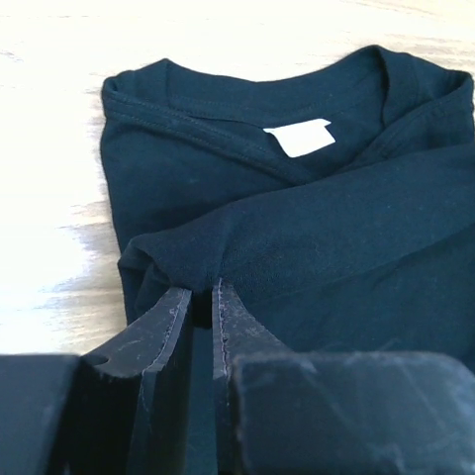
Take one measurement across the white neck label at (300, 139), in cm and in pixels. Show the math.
Physical span ~ 2.0 cm
Edges: (297, 123), (303, 155)
Span in the image = sqrt((303 - 297)**2 + (155 - 123)**2) = 33 px
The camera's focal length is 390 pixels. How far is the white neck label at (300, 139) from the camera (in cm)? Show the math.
Depth = focal length * physical span / span in the image = 390 * 2.0 / 33 = 23.6 cm
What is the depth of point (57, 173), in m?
0.20
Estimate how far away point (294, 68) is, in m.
0.24
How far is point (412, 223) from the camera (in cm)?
20.9
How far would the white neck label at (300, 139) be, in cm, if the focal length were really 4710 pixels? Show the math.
Depth = focal length * physical span / span in the image = 4710 * 2.0 / 33 = 285.5 cm
